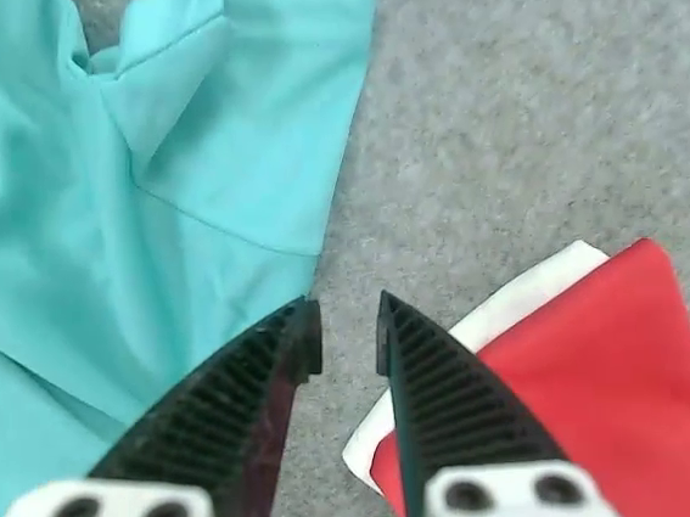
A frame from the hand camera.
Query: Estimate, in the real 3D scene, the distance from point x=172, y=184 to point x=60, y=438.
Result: approximately 0.115 metres
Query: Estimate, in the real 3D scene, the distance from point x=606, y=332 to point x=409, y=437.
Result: approximately 0.163 metres
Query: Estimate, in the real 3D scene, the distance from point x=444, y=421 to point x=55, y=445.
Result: approximately 0.199 metres
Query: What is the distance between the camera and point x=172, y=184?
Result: approximately 0.212 metres
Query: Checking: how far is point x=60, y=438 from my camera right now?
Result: approximately 0.231 metres
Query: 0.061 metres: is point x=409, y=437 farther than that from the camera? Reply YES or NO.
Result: YES
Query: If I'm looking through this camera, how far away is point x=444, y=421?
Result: approximately 0.093 metres
